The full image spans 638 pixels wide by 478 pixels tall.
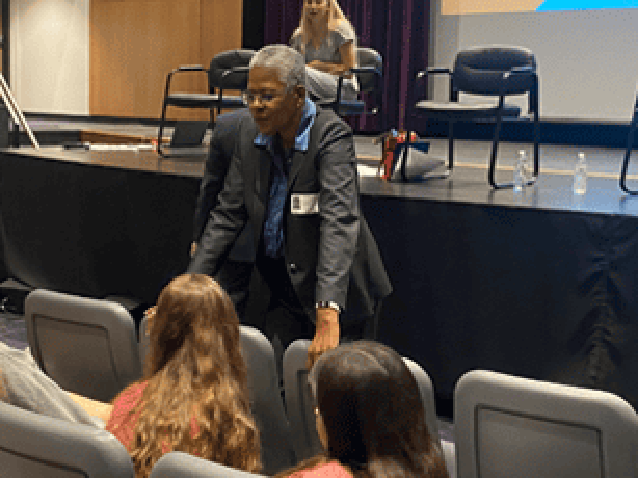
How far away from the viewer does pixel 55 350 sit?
312 cm

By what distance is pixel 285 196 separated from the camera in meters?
3.07

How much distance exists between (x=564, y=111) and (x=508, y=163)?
1.30 metres

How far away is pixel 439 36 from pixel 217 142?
594 cm

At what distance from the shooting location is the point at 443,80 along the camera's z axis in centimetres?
909

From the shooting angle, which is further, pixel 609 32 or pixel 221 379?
pixel 609 32

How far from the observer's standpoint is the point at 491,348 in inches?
171

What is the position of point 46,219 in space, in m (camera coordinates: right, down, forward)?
(-1.55, -0.11, 6.04)

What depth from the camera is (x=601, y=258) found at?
404cm

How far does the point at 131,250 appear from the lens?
543 centimetres

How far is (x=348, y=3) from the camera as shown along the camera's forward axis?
9.36m

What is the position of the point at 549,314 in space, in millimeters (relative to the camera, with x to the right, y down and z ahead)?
(884, 288, 4181)

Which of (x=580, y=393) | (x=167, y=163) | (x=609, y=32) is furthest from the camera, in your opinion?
(x=609, y=32)

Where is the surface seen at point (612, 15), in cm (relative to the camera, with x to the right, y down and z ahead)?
(210, -161, 768)

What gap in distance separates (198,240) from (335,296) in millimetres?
591

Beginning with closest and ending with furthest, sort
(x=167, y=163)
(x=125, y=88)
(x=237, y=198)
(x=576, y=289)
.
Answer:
(x=237, y=198) → (x=576, y=289) → (x=167, y=163) → (x=125, y=88)

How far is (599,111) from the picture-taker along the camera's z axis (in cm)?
796

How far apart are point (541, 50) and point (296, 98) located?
5562mm

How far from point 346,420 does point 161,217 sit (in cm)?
369

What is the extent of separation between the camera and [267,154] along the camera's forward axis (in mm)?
3092

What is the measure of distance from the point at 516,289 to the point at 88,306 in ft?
6.35

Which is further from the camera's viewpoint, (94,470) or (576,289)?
(576,289)

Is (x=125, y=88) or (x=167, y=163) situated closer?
(x=167, y=163)
